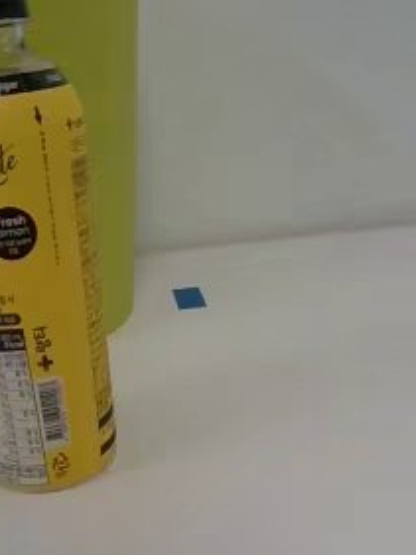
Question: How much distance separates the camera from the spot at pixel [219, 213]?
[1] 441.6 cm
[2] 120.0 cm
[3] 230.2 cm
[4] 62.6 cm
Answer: [4]

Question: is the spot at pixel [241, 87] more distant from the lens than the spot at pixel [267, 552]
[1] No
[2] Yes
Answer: [2]

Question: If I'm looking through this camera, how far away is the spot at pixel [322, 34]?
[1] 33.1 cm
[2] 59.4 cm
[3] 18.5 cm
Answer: [2]

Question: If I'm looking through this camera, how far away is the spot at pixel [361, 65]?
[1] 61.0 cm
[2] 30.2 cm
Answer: [1]

